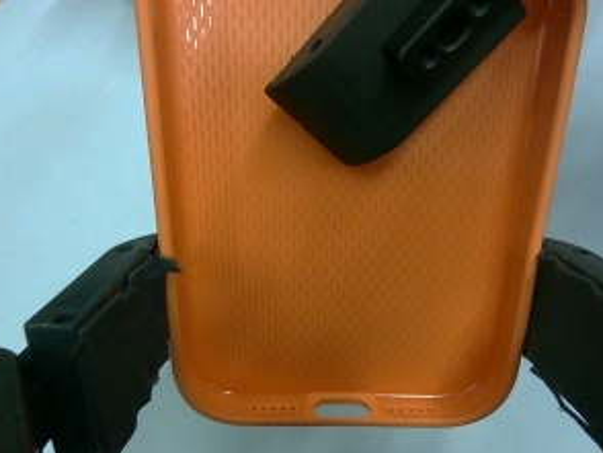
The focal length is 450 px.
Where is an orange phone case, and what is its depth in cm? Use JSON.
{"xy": [349, 292], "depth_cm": 9.0}
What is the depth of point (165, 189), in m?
0.081
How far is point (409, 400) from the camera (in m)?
0.090
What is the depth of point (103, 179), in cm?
26.1
